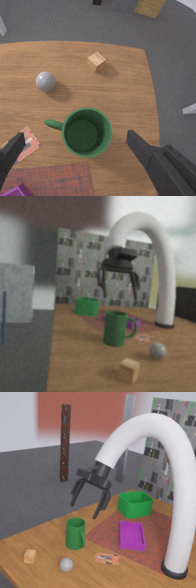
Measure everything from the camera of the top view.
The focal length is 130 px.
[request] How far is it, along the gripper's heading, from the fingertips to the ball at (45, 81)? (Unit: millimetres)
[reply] 146 millimetres
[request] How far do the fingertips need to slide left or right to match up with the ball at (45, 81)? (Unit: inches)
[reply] 2.4 inches to the left
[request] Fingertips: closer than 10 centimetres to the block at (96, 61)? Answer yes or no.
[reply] No
